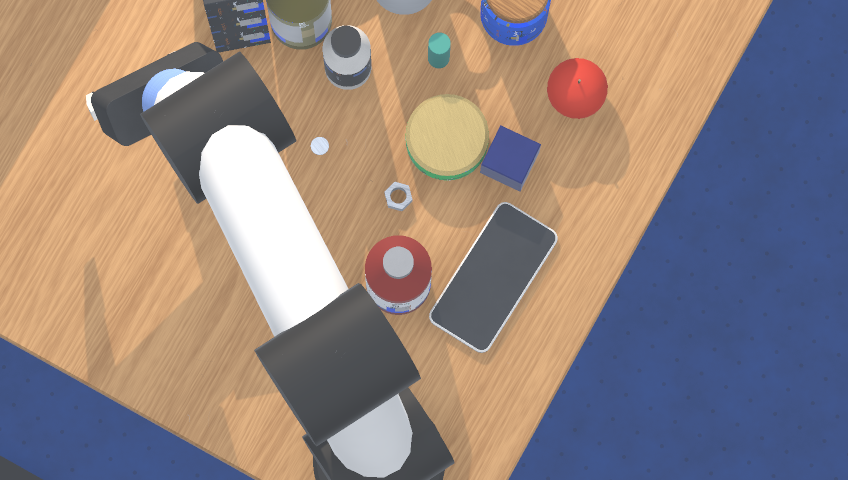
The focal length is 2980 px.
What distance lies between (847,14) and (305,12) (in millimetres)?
1073

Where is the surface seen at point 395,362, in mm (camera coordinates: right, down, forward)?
(-25, 106, 2589)

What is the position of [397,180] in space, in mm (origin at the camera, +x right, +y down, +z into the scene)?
(-27, -61, 3067)

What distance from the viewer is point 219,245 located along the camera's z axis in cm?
305.5

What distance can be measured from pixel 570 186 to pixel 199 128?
1.586 feet

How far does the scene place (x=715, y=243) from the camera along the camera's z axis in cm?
374.6

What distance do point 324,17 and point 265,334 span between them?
1.076 feet

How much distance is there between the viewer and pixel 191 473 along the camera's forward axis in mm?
3695

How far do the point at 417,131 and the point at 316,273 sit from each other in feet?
1.406

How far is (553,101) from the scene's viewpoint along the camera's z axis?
3.043m

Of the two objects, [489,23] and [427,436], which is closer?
[427,436]

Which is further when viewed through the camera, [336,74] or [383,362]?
[336,74]

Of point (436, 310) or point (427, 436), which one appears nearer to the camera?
point (427, 436)

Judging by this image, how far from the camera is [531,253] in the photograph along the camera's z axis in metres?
3.048

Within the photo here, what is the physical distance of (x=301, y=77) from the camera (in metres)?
3.084

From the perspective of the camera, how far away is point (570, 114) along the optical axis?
9.983 ft

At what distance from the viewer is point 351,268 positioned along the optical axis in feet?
10.014
